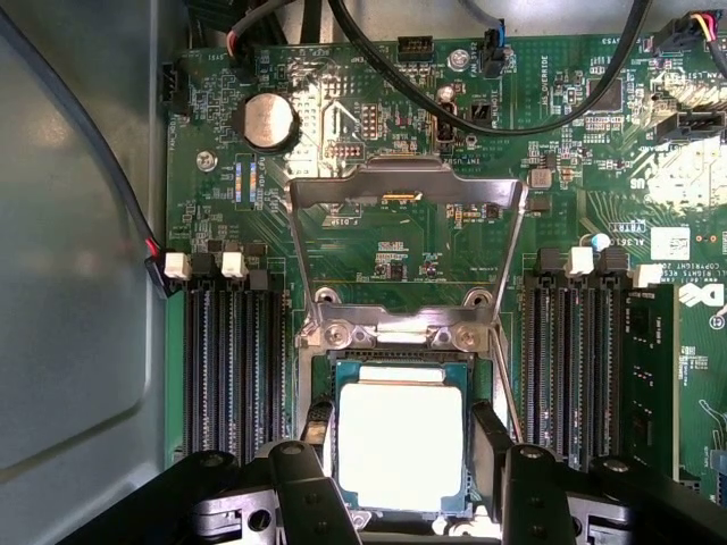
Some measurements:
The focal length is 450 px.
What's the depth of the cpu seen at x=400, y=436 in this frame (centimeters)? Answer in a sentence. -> In this image, the depth of the cpu seen at x=400, y=436 is roughly 15.1 centimeters.
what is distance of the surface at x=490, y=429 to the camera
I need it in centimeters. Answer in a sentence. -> The range from the camera to the surface at x=490, y=429 is 12.5 centimeters.
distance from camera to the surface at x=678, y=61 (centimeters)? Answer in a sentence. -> The depth of the surface at x=678, y=61 is 15.6 centimeters.
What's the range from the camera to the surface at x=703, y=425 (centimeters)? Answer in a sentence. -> The camera sees the surface at x=703, y=425 at a depth of 15.5 centimeters.
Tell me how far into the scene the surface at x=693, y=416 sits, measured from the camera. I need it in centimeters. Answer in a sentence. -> The surface at x=693, y=416 lies at roughly 15.6 centimeters from the camera.
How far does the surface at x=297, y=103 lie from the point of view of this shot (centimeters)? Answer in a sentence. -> The camera's distance to the surface at x=297, y=103 comes out to 16.8 centimeters.
